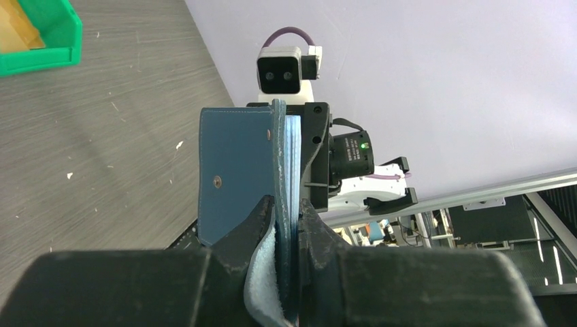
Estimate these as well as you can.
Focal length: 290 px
Q1. As seen in the photo, which lies farther from the camera: the card holder at (235, 171) or the point at (46, 158)?
A1. The point at (46, 158).

Q2. Along the viewing direction, how far away is the point at (554, 232)?
A2. Approximately 176.4 in.

Q3. Find the depth of the point at (235, 143).
A3. Approximately 6.7 in.

Q4. Find the distance between the point at (548, 242) and the camera.
A4. Approximately 182.1 in.

Q5. Please estimate how far the card holder at (235, 171) lies from the point at (46, 158).
A5. Approximately 15.2 in.

Q6. Tell me how far into the scene the point at (314, 251) sits, measured from the camera.
A6. Approximately 3.0 in.

Q7. Give me the range from the camera to the point at (417, 50).
A7. Approximately 27.7 in.

